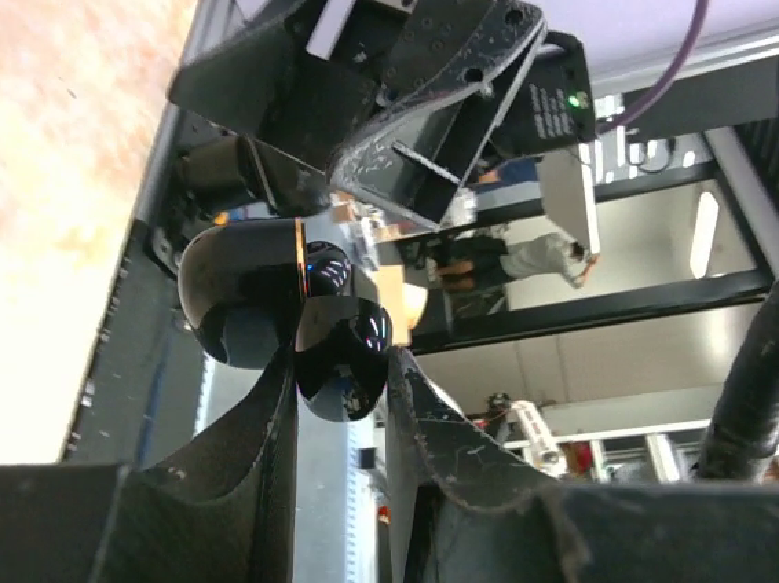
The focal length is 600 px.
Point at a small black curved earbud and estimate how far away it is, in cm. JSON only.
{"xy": [346, 326], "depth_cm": 12.5}
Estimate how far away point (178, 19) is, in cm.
57.9
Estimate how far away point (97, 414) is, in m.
0.374
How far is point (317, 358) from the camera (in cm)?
12.7
